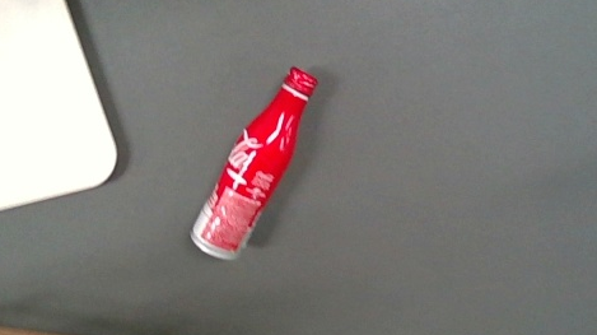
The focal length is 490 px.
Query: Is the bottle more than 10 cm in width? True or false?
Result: False.
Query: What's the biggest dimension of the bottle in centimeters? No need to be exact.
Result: 19 cm.
